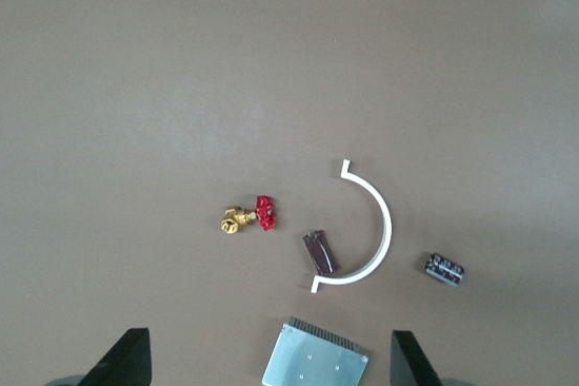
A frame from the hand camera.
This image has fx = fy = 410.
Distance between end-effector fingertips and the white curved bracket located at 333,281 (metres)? 0.43 metres
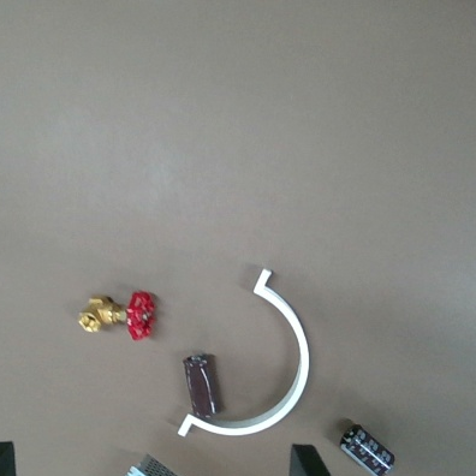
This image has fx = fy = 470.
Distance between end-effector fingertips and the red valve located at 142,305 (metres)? 0.32 metres
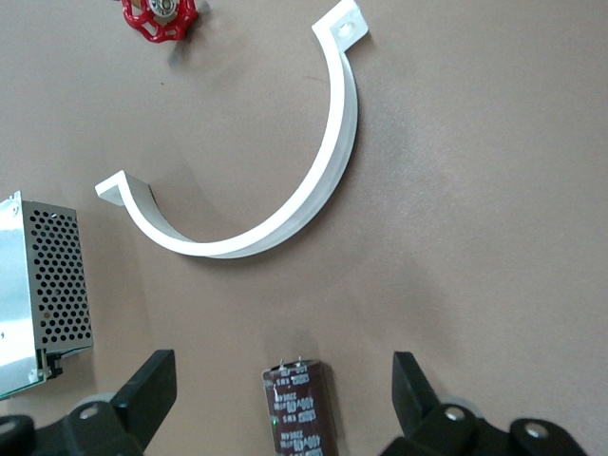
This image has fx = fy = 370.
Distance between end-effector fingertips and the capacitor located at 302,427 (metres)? 0.03 metres
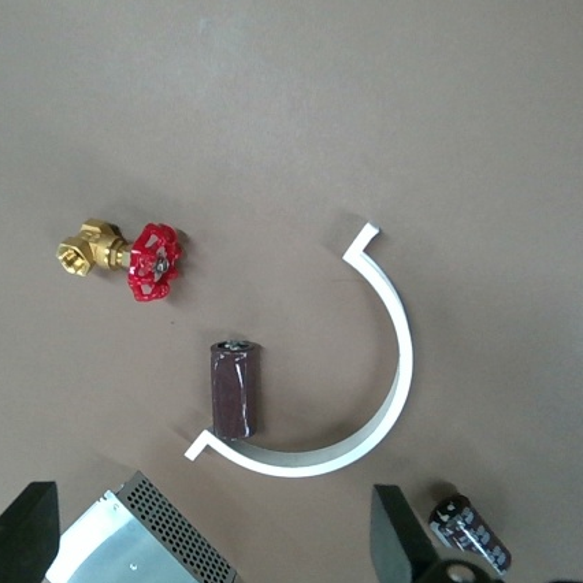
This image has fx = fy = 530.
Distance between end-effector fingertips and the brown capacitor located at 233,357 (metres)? 0.19 metres
